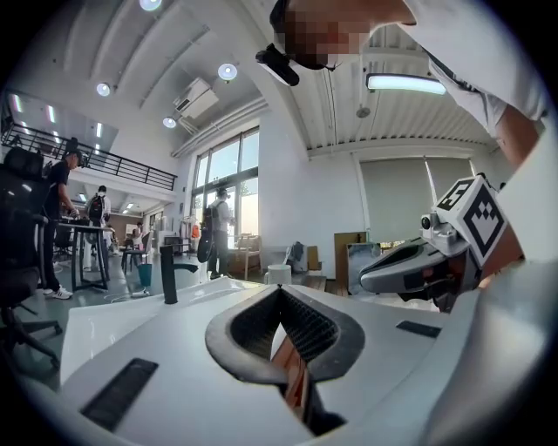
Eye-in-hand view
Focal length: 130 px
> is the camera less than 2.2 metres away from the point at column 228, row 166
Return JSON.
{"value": false}
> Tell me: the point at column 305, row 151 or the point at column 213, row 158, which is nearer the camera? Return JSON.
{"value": "point at column 305, row 151"}
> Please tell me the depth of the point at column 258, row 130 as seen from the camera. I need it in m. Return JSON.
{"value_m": 3.65}
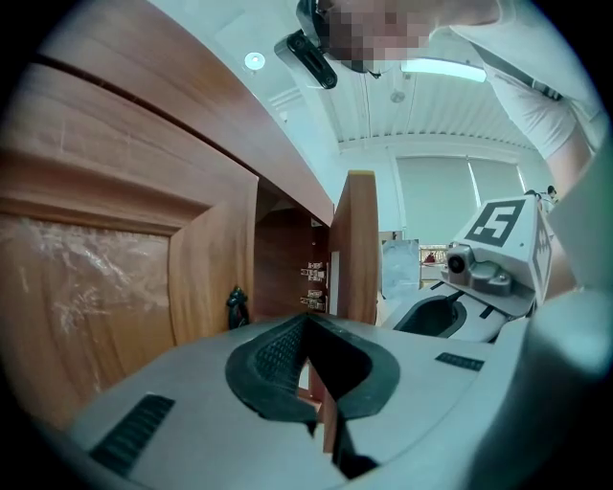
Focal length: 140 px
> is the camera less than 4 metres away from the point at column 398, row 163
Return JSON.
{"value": true}
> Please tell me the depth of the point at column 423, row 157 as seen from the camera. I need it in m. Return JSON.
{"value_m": 2.40}
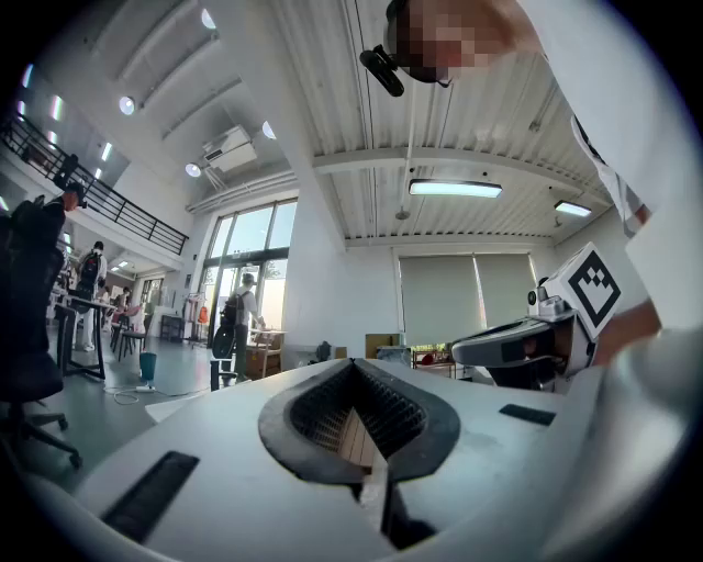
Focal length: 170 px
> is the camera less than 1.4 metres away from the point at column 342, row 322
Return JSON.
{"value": false}
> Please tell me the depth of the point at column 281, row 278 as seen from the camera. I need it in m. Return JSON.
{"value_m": 4.19}
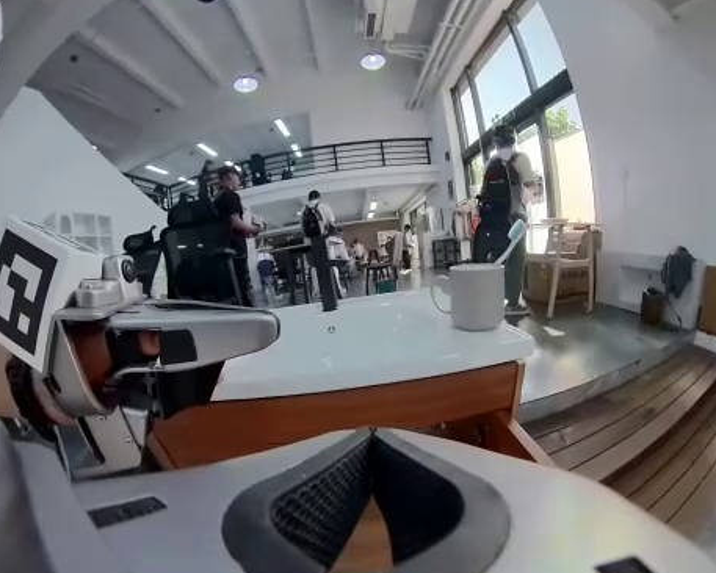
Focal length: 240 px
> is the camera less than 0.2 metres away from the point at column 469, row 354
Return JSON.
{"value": false}
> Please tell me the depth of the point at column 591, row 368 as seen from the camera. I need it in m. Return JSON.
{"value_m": 0.85}
